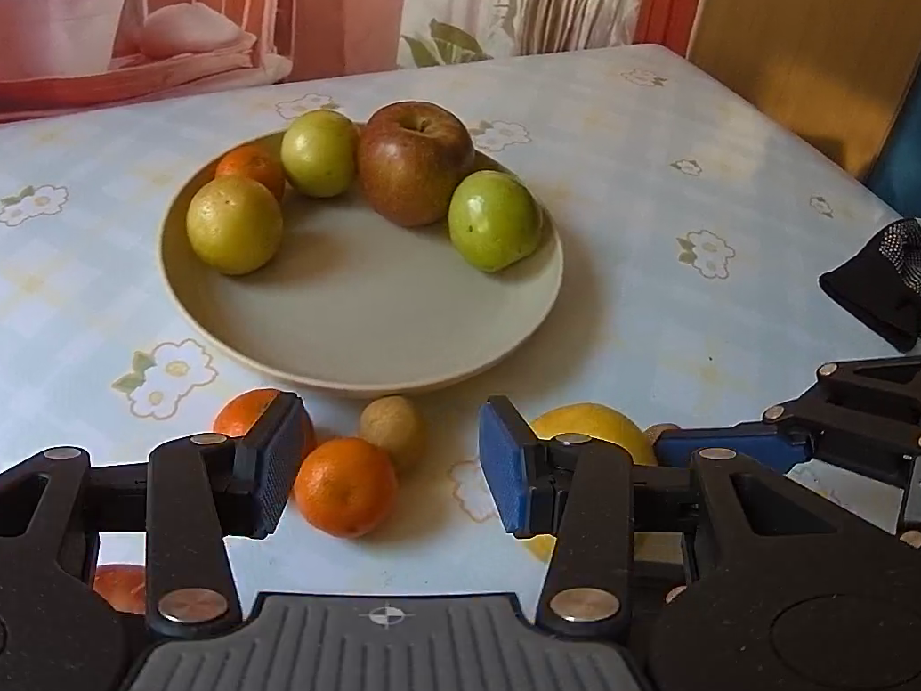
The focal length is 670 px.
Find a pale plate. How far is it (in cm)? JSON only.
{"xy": [364, 306], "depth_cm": 31.4}
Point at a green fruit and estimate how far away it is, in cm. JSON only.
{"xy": [492, 217], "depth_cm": 31.4}
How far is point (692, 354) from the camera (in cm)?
30.9
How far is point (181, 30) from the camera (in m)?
0.54
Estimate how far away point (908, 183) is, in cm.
68.1
